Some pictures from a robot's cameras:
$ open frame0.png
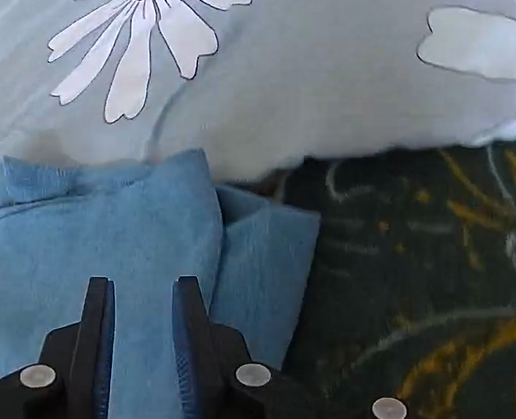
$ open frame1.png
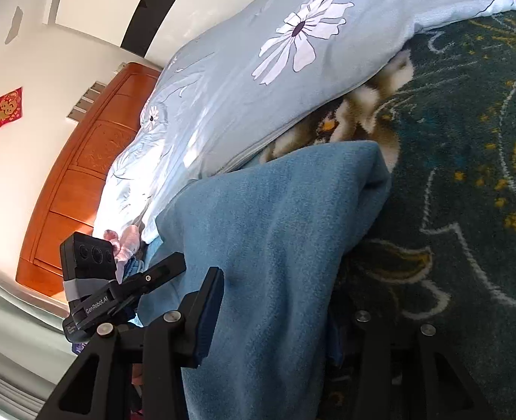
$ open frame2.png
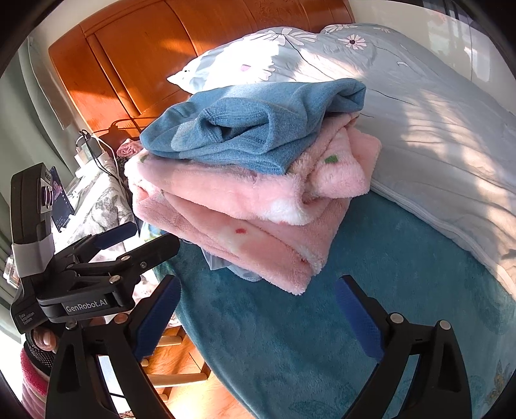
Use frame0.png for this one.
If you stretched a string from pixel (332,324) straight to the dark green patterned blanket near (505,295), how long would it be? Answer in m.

0.063

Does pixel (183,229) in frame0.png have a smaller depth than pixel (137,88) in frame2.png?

yes

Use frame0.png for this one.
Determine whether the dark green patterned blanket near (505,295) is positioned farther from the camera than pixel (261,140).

no

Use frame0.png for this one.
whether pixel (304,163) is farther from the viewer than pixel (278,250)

yes

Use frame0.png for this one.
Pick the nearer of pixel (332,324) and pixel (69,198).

pixel (332,324)

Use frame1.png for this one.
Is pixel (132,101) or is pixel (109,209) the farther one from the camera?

pixel (132,101)

